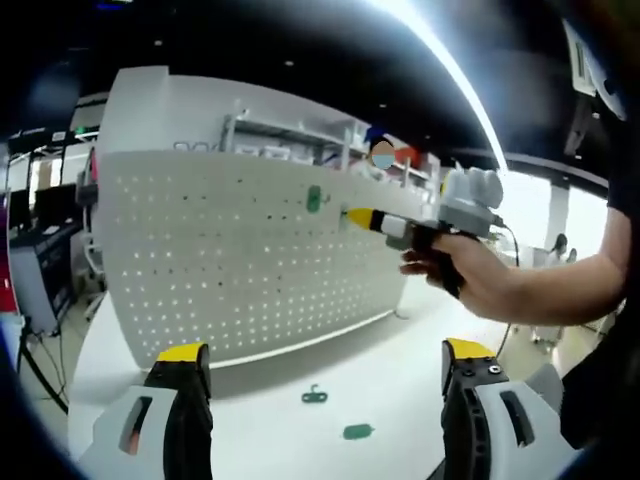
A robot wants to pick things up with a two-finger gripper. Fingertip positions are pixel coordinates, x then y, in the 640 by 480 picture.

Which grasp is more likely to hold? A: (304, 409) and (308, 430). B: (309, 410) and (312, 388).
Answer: B

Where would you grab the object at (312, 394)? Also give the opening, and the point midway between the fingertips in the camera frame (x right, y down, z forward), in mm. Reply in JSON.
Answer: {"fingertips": [[315, 386], [315, 411]], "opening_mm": 57, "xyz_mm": [-14, 263, 295]}

